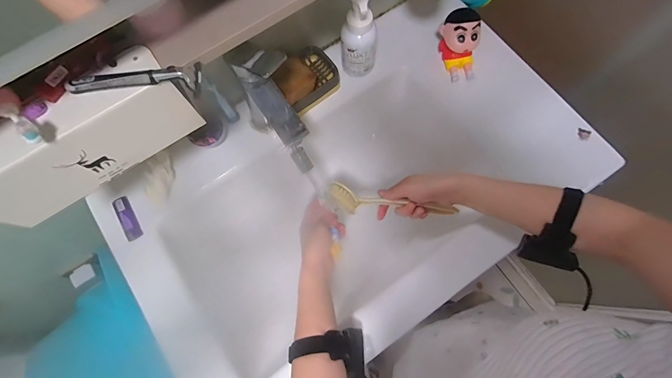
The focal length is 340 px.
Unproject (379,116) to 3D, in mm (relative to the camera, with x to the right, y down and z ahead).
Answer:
(97, -160, 747)

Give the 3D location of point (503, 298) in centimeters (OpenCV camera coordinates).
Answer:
(63.7, 41.6, 128.2)

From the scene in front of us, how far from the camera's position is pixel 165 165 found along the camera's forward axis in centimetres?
57.5

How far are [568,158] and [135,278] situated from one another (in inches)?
30.21

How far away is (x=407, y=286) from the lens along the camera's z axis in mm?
589

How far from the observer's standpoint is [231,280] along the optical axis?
619mm

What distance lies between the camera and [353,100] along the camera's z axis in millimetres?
728

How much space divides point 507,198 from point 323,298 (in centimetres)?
28.6

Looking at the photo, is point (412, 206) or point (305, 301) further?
point (412, 206)

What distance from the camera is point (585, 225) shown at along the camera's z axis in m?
0.401

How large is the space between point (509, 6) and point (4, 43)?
1.734 meters

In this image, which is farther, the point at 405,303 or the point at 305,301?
the point at 405,303

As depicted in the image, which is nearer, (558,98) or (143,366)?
(558,98)

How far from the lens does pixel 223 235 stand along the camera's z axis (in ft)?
2.078

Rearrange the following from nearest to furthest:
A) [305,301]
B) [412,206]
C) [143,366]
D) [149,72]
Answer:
[149,72] < [305,301] < [412,206] < [143,366]

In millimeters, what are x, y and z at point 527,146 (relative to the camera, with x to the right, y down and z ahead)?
(355, -78, 627)

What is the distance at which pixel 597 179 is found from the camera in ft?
1.912

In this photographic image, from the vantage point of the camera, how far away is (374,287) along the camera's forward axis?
59.8 centimetres

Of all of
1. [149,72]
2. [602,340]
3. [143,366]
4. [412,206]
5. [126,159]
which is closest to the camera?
[602,340]

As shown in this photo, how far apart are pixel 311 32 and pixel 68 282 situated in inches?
29.47

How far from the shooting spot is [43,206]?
0.365 meters

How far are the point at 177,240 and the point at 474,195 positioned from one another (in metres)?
0.486

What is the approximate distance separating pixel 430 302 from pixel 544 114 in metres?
0.389
